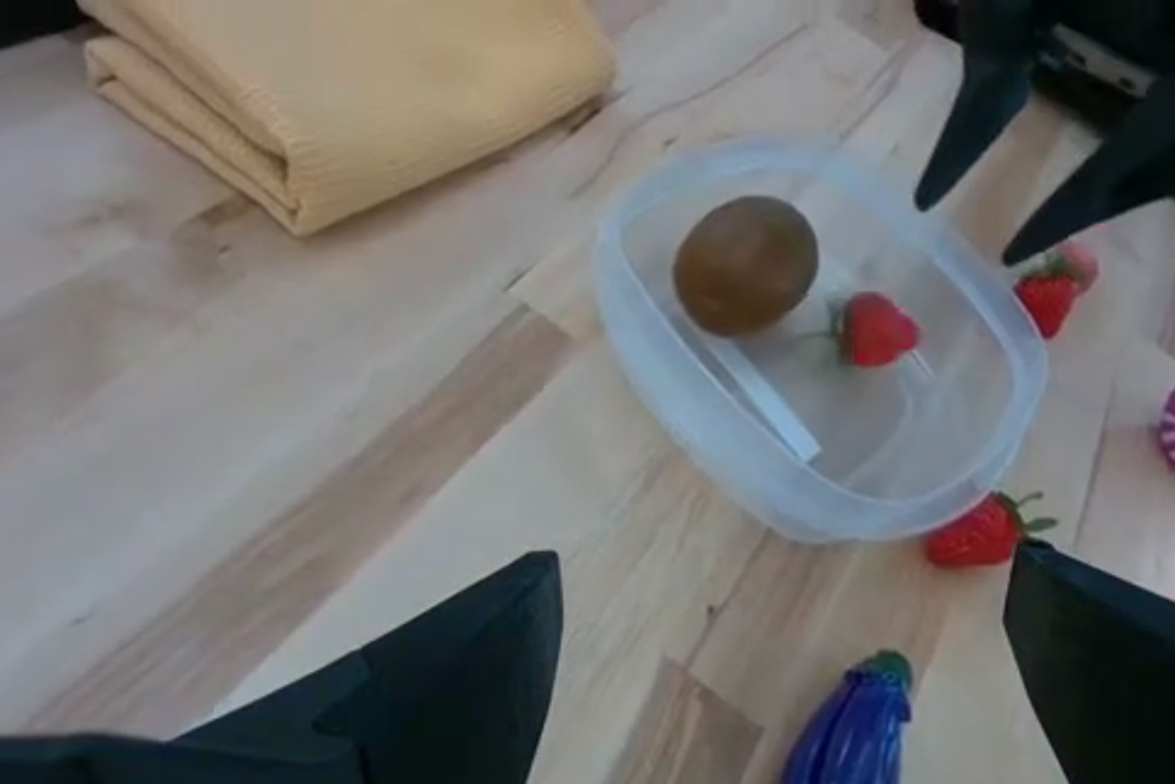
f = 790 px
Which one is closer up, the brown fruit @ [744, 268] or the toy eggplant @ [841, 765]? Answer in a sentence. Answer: Between the brown fruit @ [744, 268] and the toy eggplant @ [841, 765], the lens is nearest to the toy eggplant.
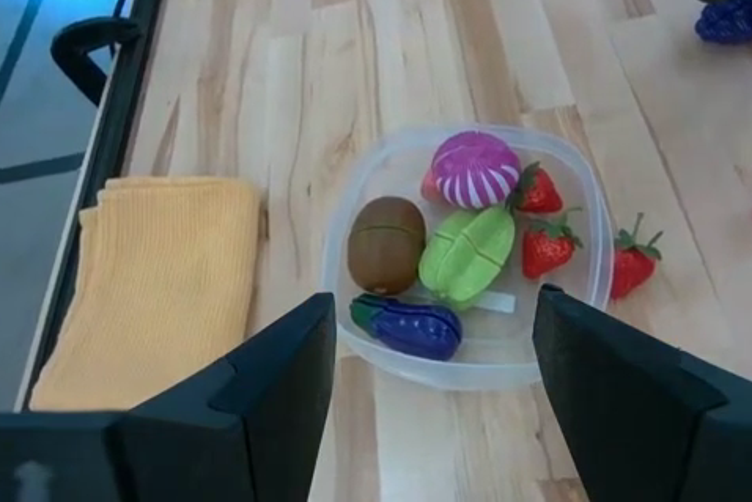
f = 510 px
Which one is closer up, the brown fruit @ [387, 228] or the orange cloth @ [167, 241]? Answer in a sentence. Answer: Between the brown fruit @ [387, 228] and the orange cloth @ [167, 241], the lens is nearest to the brown fruit.
